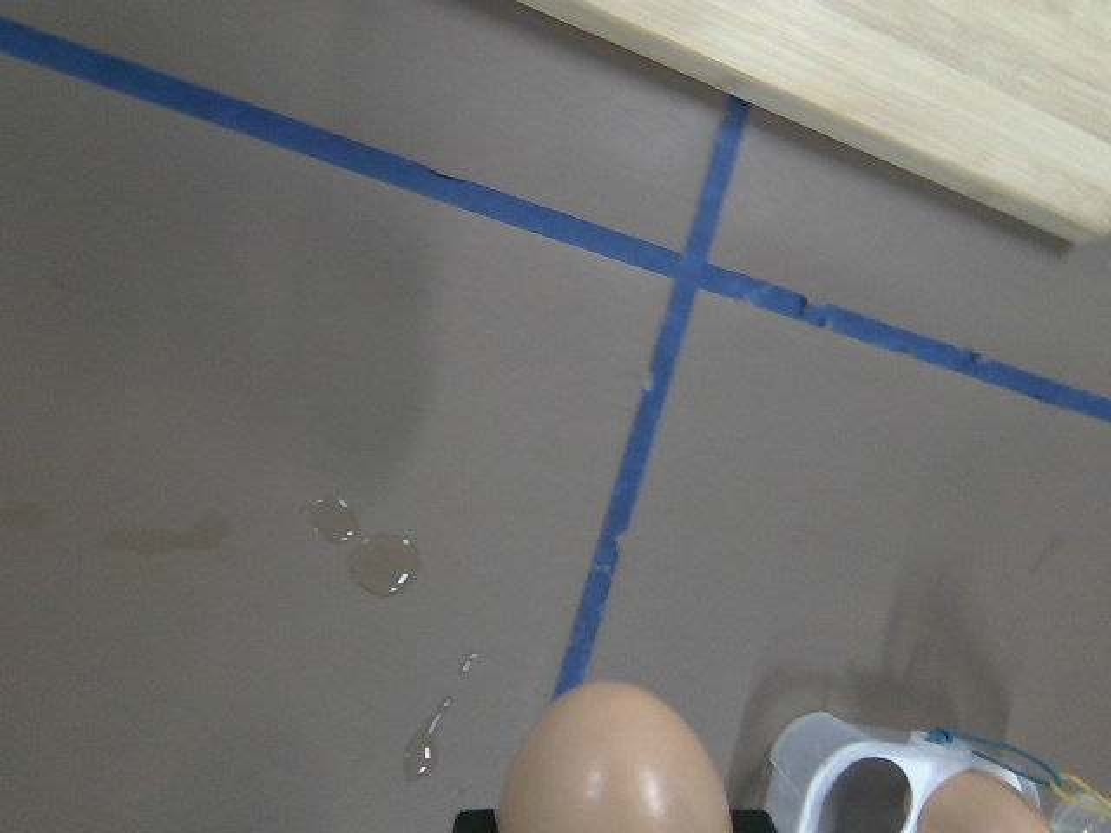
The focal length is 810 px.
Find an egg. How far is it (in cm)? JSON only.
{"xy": [608, 762], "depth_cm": 15.9}
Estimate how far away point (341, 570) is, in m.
0.28
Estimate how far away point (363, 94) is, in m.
0.27
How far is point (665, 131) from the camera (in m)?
0.30
